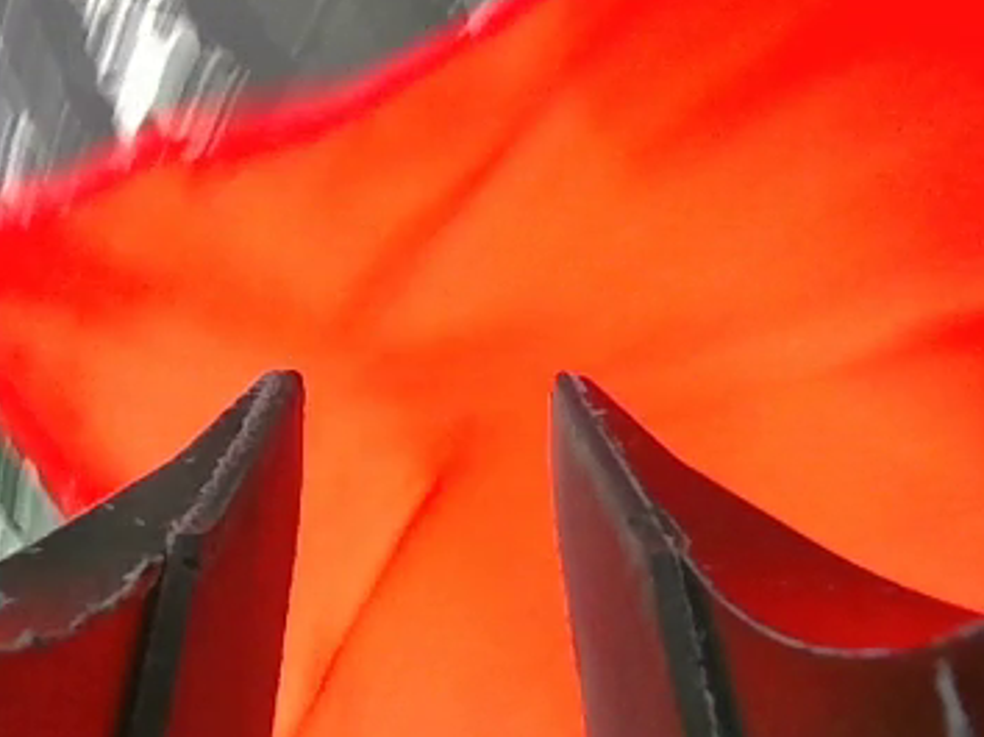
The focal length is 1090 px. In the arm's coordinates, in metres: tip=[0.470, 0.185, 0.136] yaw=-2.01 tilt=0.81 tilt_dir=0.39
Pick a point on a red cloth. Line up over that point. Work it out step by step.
Red cloth: pixel (890, 162)
Spot straight below the gripper: (760, 195)
Error right in the picture ≈ 0.027 m
Error up in the picture ≈ 0.011 m
Picture right, in the arm's axes = (cos(yaw), sin(yaw)) = (cos(-2.01), sin(-2.01)) = (-0.425, -0.905)
Picture up, in the arm's axes = (-sin(yaw), cos(yaw)) = (0.905, -0.425)
Move = error right × picture right + error up × picture up = 0.027 × (-0.425, -0.905) + 0.011 × (0.905, -0.425) = (-0.002, -0.029) m
Target = tip + move = (0.470, 0.185) + (-0.002, -0.029) = (0.468, 0.156) m
Distance to move = √((-0.002)² + (-0.029)²) = 0.029 m
Lined up to begin with (within 0.02 m)? 0.029 ≥ 0.02, so no
